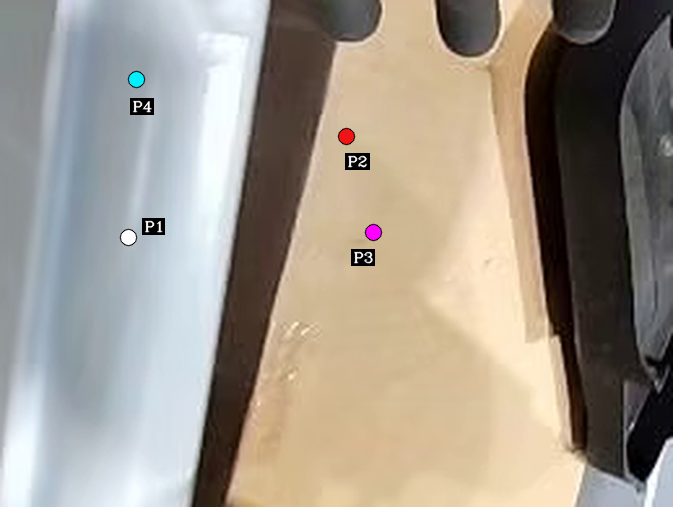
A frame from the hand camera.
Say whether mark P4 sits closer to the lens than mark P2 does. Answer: yes
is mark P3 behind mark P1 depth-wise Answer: yes
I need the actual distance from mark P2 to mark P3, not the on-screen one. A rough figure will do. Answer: 36 millimeters
